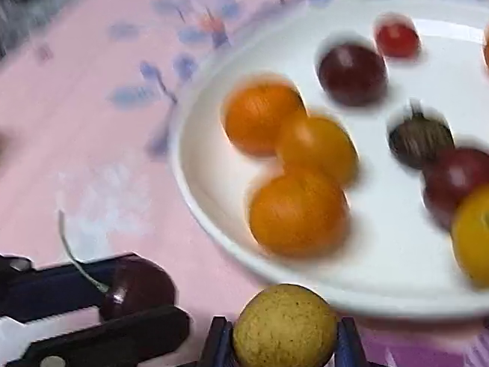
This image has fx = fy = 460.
Q1. To move the dark fruit at (350, 68) toward the frame edge it is already nearest, should the wrist yaw right or left?
Options: right | left
A1. left

Q2. After turning the picture upside down, would the dark cherry at (138, 287) end up nearer the bottom edge than the tangerine at (259, 108)?
Options: no | yes
A2. no

Q3. If the tangerine at (259, 108) drifted to the left in the image and the dark cherry at (138, 287) didn't move, would the two get closer horizontally?
Options: no | yes
A3. yes

Q4. Which way should a wrist camera swing, left or right, to re-center its view from the dark cherry at (138, 287) to the tangerine at (259, 108)?
Options: right | left
A4. right

